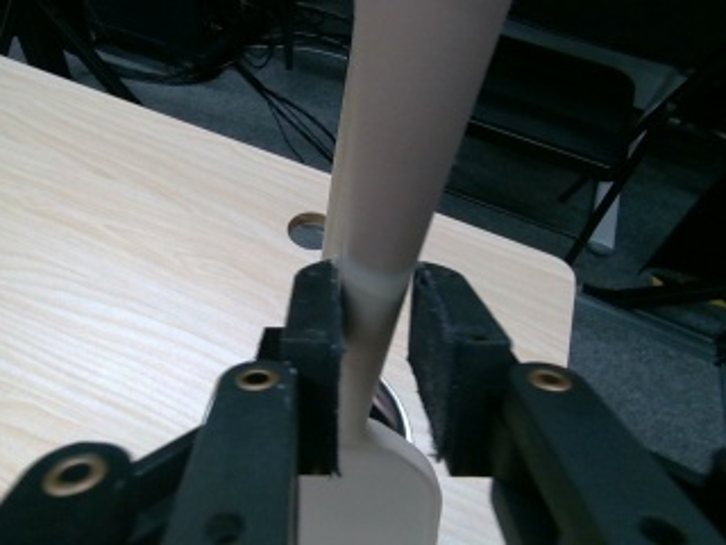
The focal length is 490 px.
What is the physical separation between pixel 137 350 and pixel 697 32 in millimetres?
1155

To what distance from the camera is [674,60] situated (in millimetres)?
1042

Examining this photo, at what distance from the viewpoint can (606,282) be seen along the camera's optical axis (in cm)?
151.7

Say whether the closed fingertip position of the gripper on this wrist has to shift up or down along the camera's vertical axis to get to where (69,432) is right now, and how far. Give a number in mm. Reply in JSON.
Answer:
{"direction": "down", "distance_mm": 102}

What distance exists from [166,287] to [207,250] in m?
0.053

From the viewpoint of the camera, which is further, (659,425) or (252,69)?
(252,69)

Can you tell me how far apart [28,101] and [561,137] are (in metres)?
1.054

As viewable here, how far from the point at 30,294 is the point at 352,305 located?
0.404m

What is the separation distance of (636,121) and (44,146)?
1331 mm

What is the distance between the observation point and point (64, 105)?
547 mm

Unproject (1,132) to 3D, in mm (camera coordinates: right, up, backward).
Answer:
(-390, 151, -504)

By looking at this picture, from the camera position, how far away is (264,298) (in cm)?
42.6

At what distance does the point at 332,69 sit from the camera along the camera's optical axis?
2101 millimetres

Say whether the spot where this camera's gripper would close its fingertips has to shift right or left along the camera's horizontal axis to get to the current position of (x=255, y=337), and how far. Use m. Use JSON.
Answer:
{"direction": "left", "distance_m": 0.091}

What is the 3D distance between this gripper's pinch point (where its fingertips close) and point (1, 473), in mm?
327

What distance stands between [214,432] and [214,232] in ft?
1.401

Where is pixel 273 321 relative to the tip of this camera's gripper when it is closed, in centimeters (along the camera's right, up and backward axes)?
(-7.8, -3.3, -30.1)

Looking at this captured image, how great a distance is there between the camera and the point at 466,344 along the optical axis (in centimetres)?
7.6

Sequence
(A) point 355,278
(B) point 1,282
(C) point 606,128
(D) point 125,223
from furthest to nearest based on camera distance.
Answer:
(C) point 606,128 → (D) point 125,223 → (B) point 1,282 → (A) point 355,278

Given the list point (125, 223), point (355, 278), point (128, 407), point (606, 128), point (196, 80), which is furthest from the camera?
point (196, 80)

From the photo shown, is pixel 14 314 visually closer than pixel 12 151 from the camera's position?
Yes

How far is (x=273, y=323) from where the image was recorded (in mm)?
412

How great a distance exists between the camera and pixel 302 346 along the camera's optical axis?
0.245 ft

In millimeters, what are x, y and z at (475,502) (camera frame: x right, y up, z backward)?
(77, -159, -344)

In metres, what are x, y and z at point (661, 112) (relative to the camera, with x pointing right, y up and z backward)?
(0.668, 0.359, -1.143)

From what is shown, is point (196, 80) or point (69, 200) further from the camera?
point (196, 80)

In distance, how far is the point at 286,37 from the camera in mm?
1906
